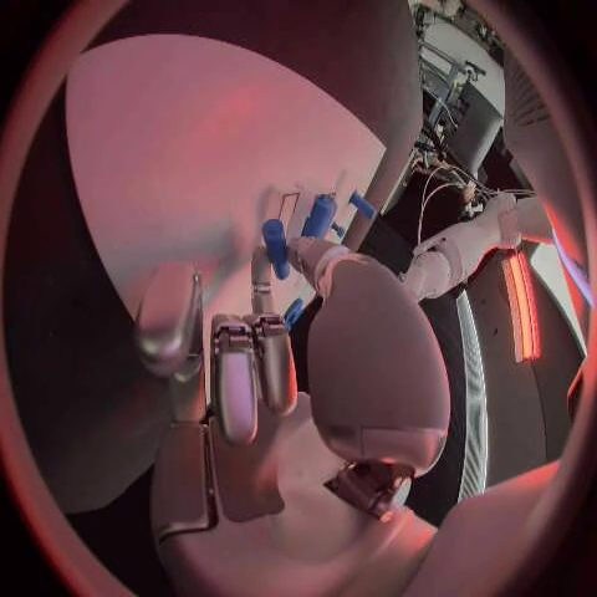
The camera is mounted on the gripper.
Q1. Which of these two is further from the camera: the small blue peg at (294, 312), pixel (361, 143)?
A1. the small blue peg at (294, 312)

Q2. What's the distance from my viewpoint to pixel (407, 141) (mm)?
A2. 338 millimetres

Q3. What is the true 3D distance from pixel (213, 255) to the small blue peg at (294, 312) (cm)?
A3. 26 centimetres

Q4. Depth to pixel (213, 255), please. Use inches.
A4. 4 inches

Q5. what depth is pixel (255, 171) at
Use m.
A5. 0.10 metres

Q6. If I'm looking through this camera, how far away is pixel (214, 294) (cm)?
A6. 13 centimetres

